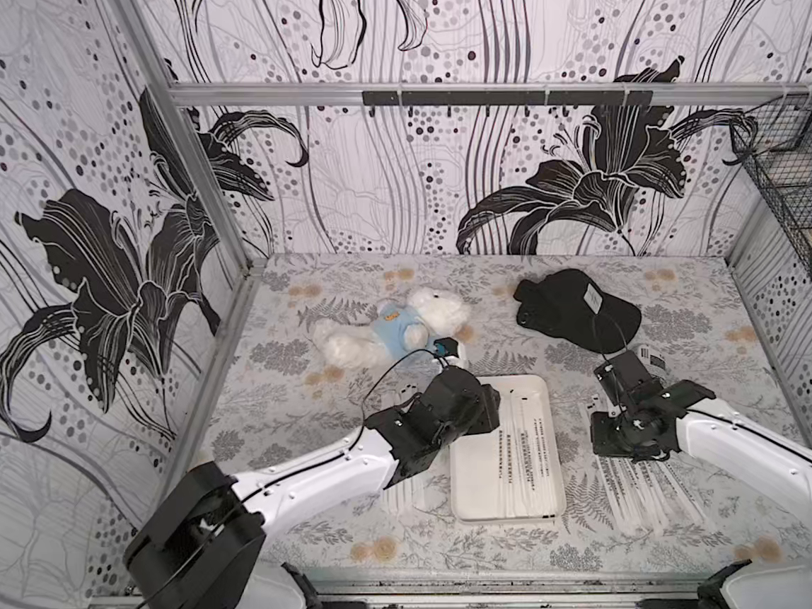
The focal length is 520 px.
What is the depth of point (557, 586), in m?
0.81
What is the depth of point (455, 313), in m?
1.02
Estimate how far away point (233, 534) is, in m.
0.42
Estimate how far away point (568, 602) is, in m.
0.79
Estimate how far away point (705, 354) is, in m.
1.07
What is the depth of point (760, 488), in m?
0.53
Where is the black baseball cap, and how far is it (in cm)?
(569, 305), 107.4 cm
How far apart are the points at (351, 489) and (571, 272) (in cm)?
73.5
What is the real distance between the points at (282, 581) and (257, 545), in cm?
19.8
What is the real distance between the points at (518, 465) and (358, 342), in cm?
36.2
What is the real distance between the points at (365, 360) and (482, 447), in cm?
26.7
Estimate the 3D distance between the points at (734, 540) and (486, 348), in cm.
54.6
